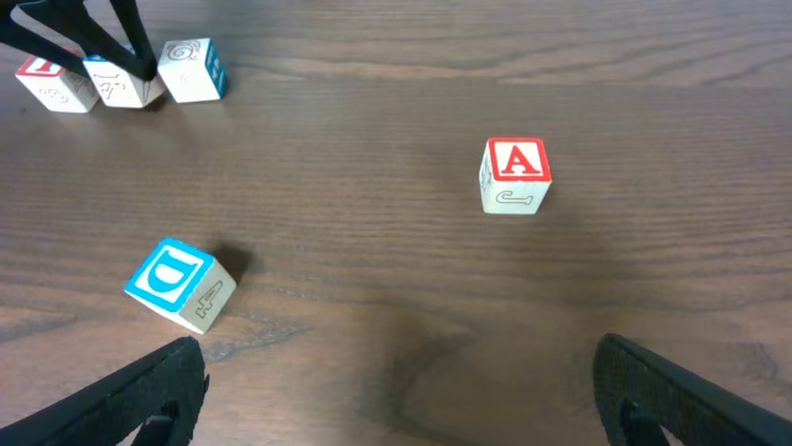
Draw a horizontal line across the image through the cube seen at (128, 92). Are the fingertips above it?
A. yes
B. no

B

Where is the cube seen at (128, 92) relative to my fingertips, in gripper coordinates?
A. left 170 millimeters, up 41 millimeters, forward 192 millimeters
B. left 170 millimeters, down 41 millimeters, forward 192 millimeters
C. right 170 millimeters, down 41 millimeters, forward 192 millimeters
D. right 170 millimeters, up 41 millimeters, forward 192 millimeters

A

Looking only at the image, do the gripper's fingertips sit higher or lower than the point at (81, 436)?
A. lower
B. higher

B

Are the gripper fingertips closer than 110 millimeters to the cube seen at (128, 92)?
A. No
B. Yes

A

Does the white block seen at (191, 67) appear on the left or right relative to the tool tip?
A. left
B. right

A

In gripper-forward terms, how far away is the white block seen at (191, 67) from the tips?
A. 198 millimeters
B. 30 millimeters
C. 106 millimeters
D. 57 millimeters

A

